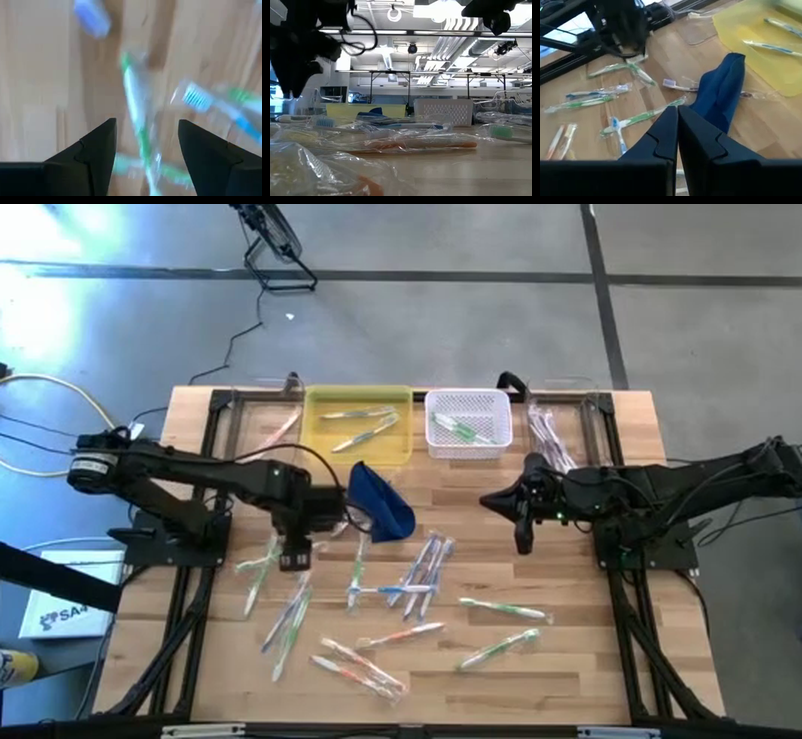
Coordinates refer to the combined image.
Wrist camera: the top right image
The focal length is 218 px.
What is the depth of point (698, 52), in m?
0.537
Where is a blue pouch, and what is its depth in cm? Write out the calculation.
Location: (722, 93)
Edges: (699, 82), (740, 96)
Apparent size = √((740 − 699)² + (96 − 82)²) = 43 px
Actual size ≈ 8.3 cm
Depth = focal length × actual size / apparent size = 218 × 8.3 / 43 = 42.1 cm
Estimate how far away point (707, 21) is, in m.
0.621
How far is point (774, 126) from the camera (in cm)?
34.6
